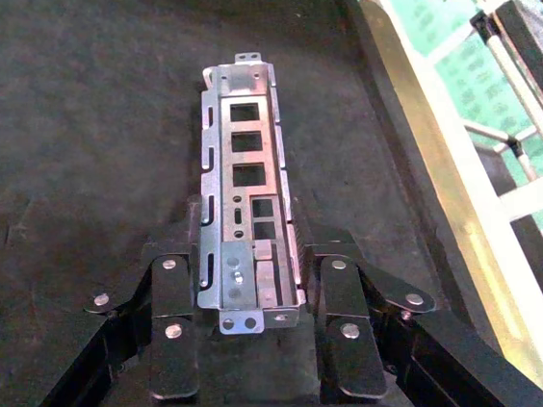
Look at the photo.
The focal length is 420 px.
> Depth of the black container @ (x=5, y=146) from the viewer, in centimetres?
13.7
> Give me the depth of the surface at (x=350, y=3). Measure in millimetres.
365
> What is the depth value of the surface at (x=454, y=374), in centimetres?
9.3
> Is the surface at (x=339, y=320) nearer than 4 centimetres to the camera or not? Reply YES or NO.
NO
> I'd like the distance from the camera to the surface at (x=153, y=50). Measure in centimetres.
19.7
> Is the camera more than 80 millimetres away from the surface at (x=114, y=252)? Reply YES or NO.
YES
